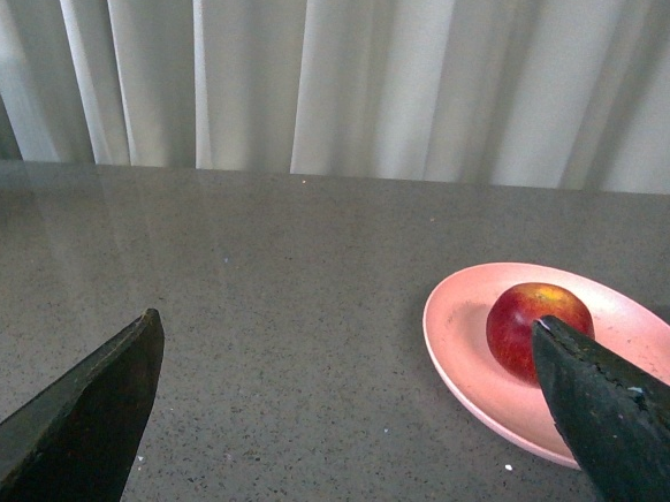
distance left right from fingers to the apple? [metres]
right 0.169 m
What is the projected distance from the fingertips to the apple along the approach direction? [metres]
~0.210 m
